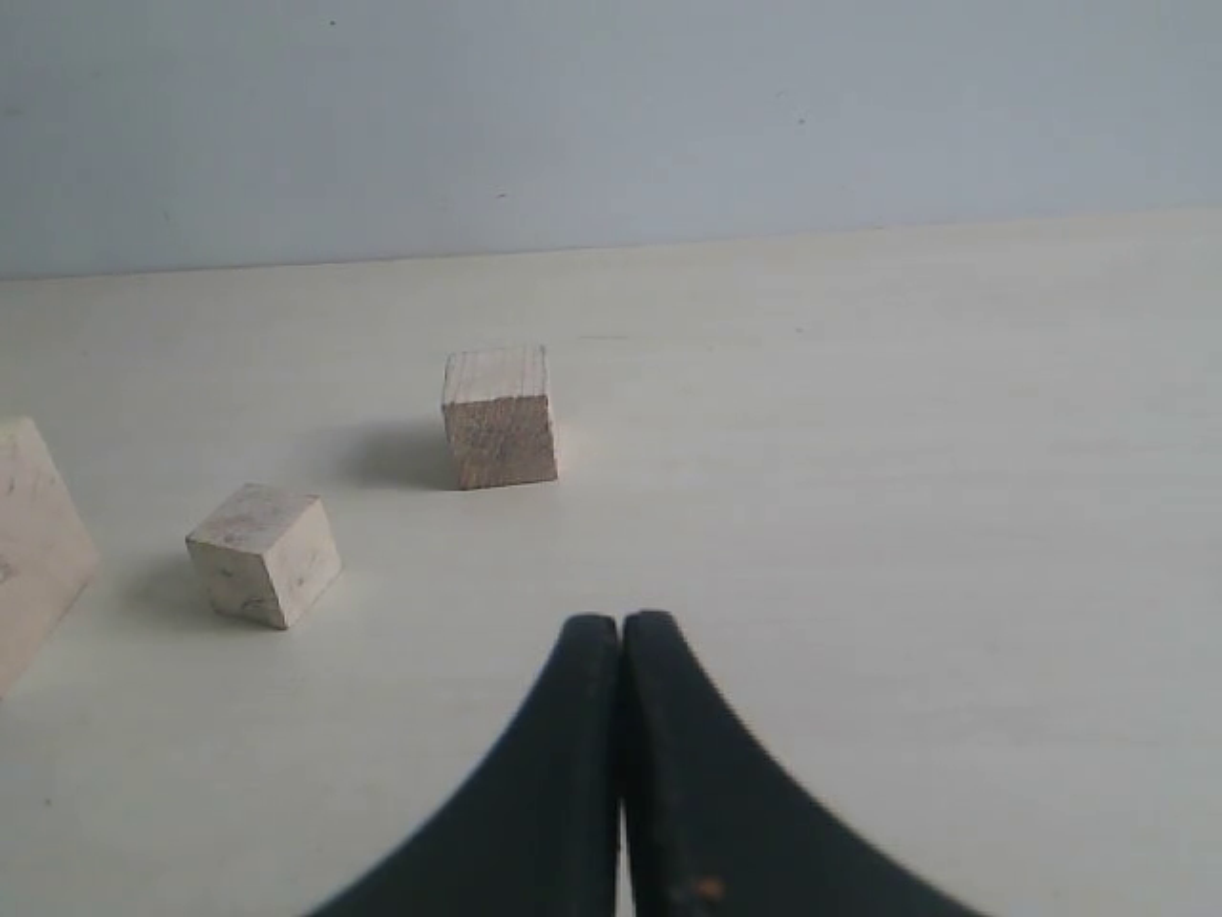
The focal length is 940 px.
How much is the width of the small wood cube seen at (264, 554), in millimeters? 60
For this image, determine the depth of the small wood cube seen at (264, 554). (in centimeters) 36.4
